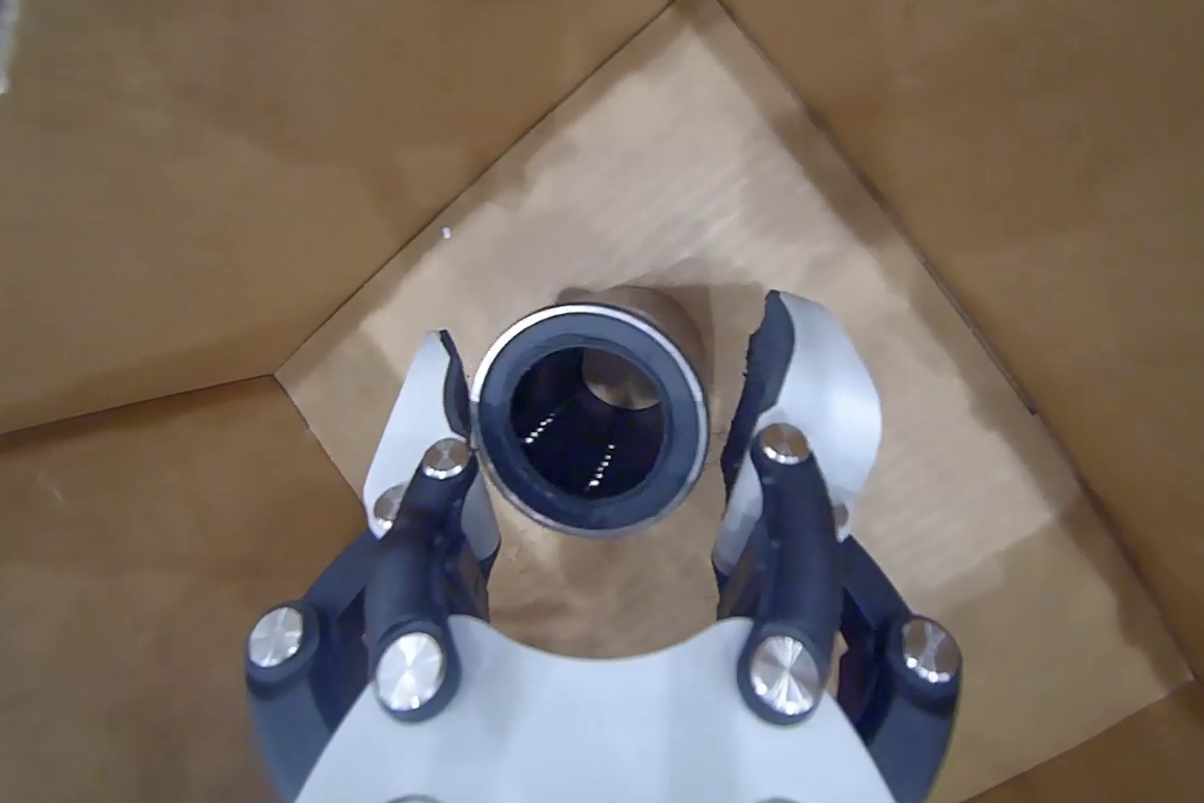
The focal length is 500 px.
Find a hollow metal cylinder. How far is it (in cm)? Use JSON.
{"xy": [589, 402], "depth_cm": 15.8}
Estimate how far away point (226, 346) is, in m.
0.153
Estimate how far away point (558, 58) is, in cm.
13.8
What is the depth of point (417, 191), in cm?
15.1
